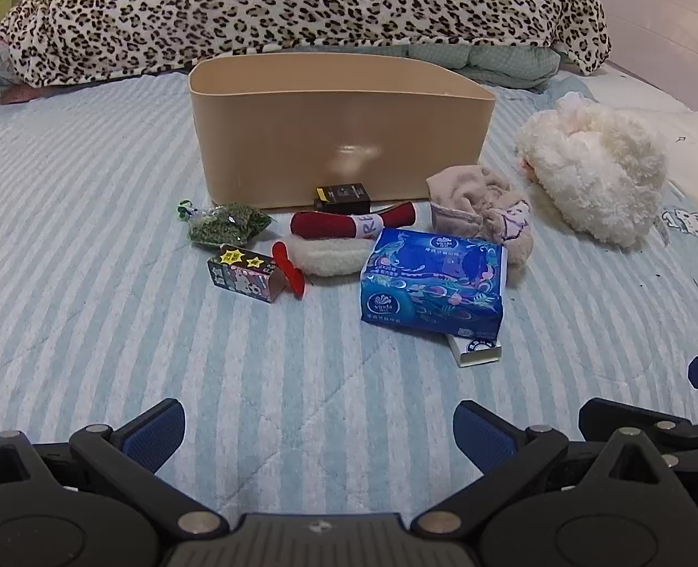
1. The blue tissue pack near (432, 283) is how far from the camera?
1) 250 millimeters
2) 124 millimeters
1) 250 millimeters
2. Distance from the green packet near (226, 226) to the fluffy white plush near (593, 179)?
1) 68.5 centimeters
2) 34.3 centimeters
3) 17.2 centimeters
2) 34.3 centimeters
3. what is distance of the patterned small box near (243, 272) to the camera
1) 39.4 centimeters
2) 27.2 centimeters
2) 27.2 centimeters
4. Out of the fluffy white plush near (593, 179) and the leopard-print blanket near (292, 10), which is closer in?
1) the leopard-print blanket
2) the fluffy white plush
2) the fluffy white plush
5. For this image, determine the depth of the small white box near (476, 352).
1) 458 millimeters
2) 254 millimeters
2) 254 millimeters
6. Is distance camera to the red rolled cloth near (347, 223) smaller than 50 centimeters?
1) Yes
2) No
1) Yes
